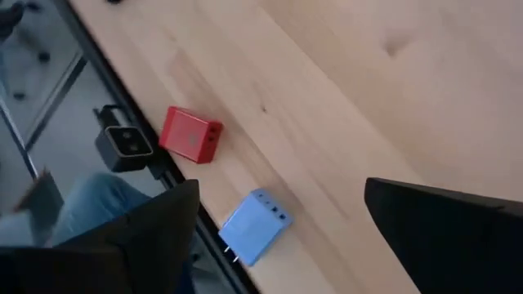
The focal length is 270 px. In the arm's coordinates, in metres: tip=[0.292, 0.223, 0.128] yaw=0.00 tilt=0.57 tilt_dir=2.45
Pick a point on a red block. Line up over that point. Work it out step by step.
Red block: at (190, 134)
Going straight down, the gripper lands at: (342, 166)
Offset right in the picture ≈ -0.145 m
Offset up in the picture ≈ 0.029 m
Picture right, in the arm's axes = (cos(yaw), sin(yaw)) = (cos(0.00), sin(0.00)) = (1.000, 0.000)
Picture up, in the arm's axes = (-sin(yaw), cos(yaw)) = (0.000, 1.000)
Move = offset right * picture right + offset up * picture up = -0.145 * (1.000, 0.000) + 0.029 * (0.000, 1.000) = (-0.145, 0.029) m
Goal = tip + move = (0.292, 0.223) + (-0.145, 0.029) = (0.147, 0.252) m
Length of the move = sqrt((-0.145)^2 + 0.029^2) = 0.148 m
Lined up to begin with (within 0.02 m)? 0.148 >= 0.02, so no
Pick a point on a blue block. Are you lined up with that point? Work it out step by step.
Blue block: at (255, 226)
Going straight down, the gripper lands at: (342, 166)
Offset right in the picture ≈ -0.072 m
Offset up in the picture ≈ -0.056 m
Picture right, in the arm's axes = (cos(yaw), sin(yaw)) = (cos(0.00), sin(0.00)) = (1.000, 0.000)
Picture up, in the arm's axes = (-sin(yaw), cos(yaw)) = (0.000, 1.000)
Move = offset right * picture right + offset up * picture up = -0.072 * (1.000, 0.000) + (-0.056) * (0.000, 1.000) = (-0.072, -0.056) m
Goal = tip + move = (0.292, 0.223) + (-0.072, -0.056) = (0.220, 0.167) m
Length of the move = sqrt((-0.072)^2 + (-0.056)^2) = 0.091 m
Lined up (within 0.02 m)? 0.091 >= 0.02, so no
